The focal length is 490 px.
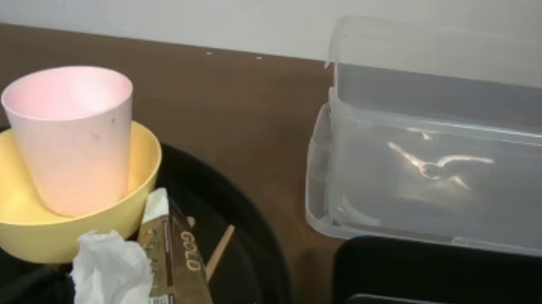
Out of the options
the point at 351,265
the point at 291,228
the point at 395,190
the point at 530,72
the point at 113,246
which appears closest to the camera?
the point at 113,246

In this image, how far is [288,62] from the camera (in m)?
0.610

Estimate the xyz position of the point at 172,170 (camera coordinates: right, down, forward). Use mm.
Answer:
(-76, 14, 389)

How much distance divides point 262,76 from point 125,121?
0.923ft

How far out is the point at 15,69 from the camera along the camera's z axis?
1.795ft

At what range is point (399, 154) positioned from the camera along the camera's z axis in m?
0.308

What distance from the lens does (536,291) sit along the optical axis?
0.293 m

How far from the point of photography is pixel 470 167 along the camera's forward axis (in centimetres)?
30.6

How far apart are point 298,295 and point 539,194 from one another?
170mm

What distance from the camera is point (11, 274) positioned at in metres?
0.313

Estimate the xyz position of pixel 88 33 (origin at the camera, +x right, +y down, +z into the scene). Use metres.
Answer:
(-0.239, -0.156, 0.647)

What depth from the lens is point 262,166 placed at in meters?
0.426

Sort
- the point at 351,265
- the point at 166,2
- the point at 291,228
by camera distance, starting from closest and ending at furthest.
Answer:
the point at 351,265, the point at 291,228, the point at 166,2

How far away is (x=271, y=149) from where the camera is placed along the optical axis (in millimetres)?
447

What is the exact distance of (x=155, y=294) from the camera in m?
0.260

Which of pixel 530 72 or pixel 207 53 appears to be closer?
pixel 530 72

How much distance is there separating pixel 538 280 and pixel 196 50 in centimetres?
47.0

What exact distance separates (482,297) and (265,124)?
0.258m

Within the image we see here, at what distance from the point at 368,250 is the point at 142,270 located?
0.130 metres

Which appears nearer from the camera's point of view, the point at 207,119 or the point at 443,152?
the point at 443,152

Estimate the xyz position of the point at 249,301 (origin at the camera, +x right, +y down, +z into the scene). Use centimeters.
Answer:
(-1.2, 8.9, 30.0)

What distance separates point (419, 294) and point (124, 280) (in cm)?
17.7

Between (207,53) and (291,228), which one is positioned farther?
(207,53)
